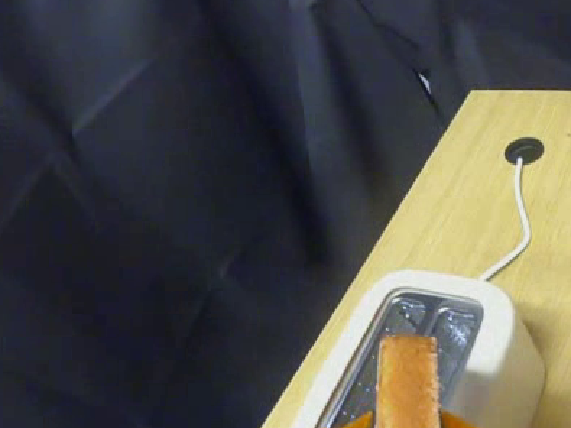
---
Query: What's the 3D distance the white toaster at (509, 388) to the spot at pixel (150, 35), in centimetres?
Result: ~80.2 cm
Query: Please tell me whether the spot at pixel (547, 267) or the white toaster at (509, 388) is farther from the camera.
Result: the spot at pixel (547, 267)
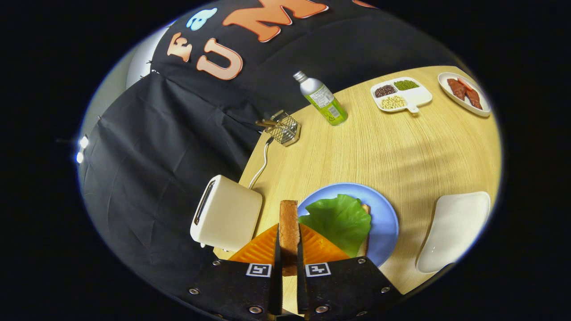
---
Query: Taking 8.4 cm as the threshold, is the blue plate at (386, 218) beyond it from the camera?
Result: yep
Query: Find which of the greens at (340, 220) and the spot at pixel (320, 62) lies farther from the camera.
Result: the spot at pixel (320, 62)
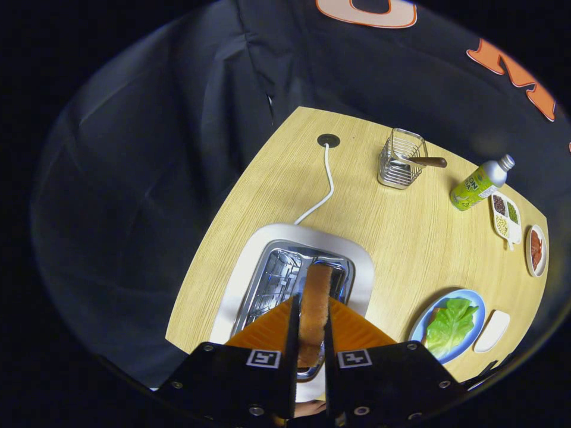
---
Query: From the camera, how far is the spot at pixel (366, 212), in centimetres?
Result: ~35.9 cm
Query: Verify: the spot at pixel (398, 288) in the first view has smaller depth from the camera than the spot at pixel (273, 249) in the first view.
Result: yep
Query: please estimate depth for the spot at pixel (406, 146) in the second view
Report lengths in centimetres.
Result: ~20.7 cm
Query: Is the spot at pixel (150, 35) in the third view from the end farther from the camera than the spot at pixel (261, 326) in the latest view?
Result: yep
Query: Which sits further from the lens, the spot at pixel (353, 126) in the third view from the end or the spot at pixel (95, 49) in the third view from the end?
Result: the spot at pixel (353, 126) in the third view from the end
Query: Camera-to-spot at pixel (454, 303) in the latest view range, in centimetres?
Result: ~22.2 cm
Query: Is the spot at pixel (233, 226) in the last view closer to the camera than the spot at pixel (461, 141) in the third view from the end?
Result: yep
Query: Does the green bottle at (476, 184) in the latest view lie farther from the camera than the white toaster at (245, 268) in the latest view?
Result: yep
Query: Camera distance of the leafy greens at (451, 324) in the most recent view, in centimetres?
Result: ~19.7 cm
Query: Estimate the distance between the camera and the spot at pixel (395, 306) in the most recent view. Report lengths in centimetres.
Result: ~26.8 cm
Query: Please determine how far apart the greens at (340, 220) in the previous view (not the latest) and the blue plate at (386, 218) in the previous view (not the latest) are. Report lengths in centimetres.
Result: ~7.1 cm
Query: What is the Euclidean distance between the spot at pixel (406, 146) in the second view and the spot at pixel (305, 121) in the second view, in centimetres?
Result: ~40.7 cm
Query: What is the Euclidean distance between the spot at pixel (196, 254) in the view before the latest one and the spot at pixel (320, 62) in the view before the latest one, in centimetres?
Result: ~136.4 cm
